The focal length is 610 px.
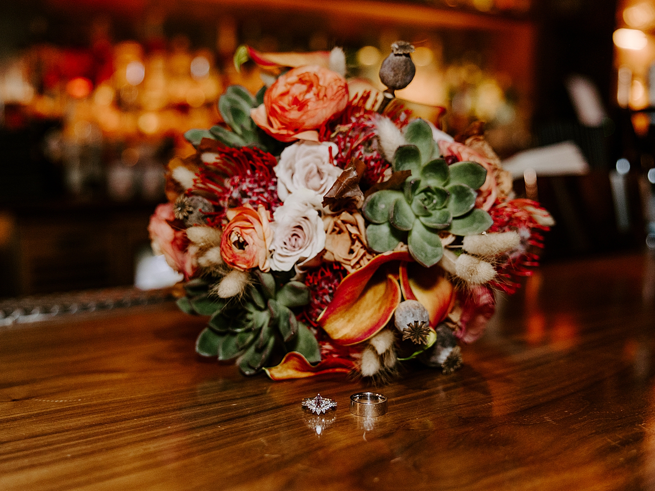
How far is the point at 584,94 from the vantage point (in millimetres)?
2800

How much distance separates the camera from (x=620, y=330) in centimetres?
77

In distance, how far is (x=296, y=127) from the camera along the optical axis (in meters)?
0.56

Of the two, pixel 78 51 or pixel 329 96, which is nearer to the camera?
pixel 329 96

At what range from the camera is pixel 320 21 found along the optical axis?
2.89 m

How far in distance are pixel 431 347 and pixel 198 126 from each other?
85.7 inches

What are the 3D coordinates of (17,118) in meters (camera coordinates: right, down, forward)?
(-1.18, -0.48, 2.31)

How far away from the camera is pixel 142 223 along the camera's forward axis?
2.30 meters

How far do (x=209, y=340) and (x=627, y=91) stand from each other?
317 centimetres

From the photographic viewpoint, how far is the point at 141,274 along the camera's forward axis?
7.57ft

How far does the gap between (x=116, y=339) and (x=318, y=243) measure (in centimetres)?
33

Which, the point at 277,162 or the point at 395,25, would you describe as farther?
the point at 395,25

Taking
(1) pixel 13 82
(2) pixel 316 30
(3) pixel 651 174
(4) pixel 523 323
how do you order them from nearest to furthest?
1. (4) pixel 523 323
2. (3) pixel 651 174
3. (1) pixel 13 82
4. (2) pixel 316 30

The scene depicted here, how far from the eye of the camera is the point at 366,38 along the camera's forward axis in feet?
9.66

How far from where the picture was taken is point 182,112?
8.51 feet

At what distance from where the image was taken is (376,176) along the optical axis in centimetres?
56

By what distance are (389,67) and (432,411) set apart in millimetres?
319

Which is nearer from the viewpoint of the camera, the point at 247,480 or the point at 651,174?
the point at 247,480

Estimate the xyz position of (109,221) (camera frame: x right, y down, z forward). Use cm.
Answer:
(-79, -9, 223)

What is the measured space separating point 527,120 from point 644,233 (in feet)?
5.72

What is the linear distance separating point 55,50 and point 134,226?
0.80 meters

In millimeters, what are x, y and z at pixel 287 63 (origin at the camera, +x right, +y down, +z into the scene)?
(-41, -188, 630)

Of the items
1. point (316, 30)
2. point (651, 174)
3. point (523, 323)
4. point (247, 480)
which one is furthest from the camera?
point (316, 30)
